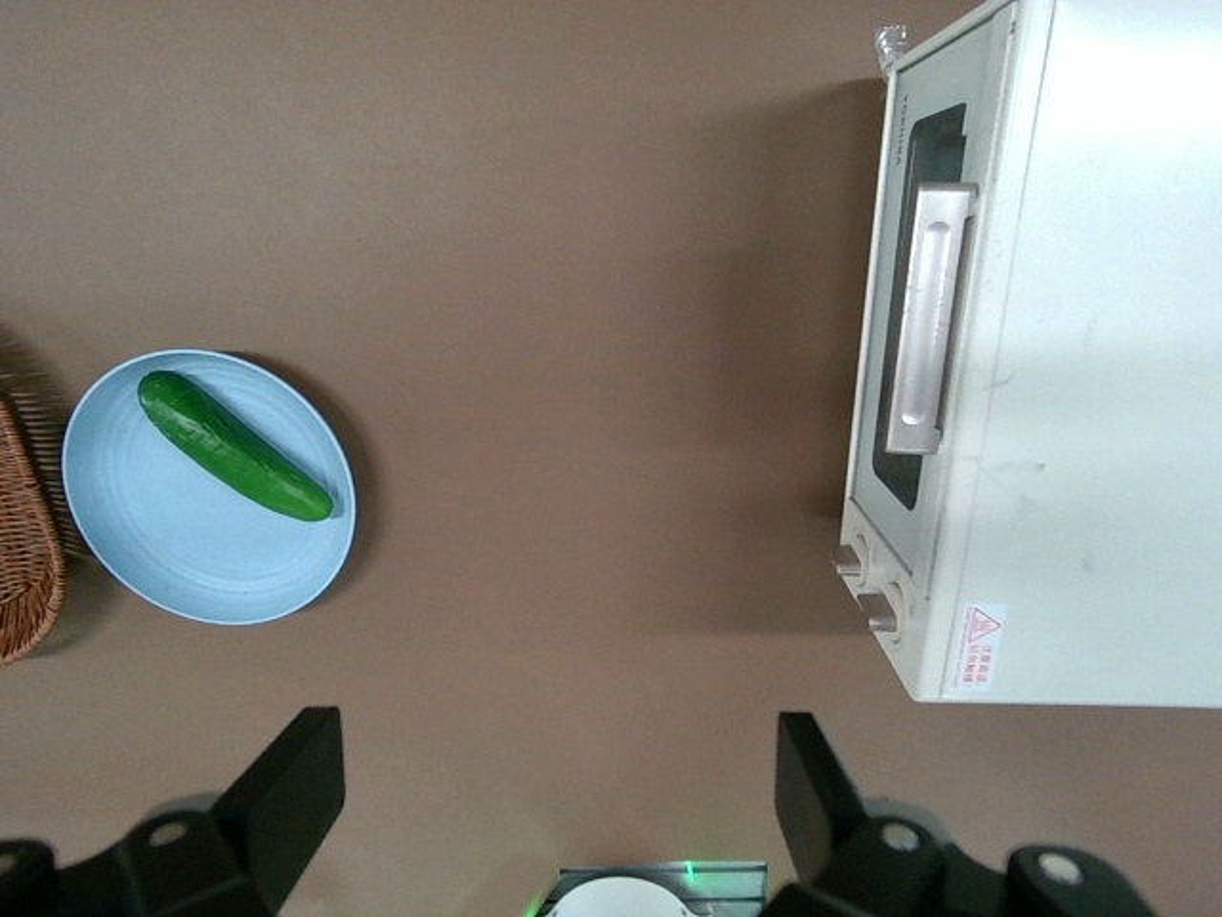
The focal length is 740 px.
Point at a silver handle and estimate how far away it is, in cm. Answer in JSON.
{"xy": [944, 205], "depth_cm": 34.5}
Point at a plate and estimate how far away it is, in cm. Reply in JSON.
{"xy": [193, 545], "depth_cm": 59.3}
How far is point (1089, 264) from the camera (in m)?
0.334
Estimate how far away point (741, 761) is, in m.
0.666
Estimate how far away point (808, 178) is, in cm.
52.0
